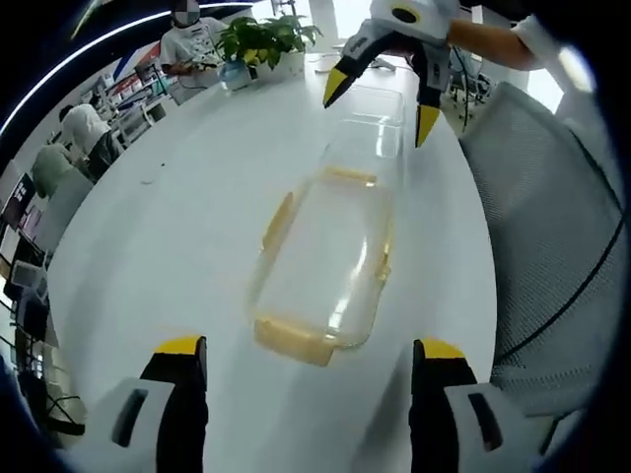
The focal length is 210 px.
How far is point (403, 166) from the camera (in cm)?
25.0
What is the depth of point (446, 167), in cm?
24.6
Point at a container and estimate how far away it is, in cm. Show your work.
Pixel: (322, 270)
Edge pixels: (262, 249), (385, 280)
Apparent size = sqrt((385 - 262)^2 + (280 - 249)^2) = 127 px
True size: about 11.8 cm
Distance from the camera = focal length * true size / apparent size = 210 * 11.8 / 127 = 19.5 cm
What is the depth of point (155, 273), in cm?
20.1
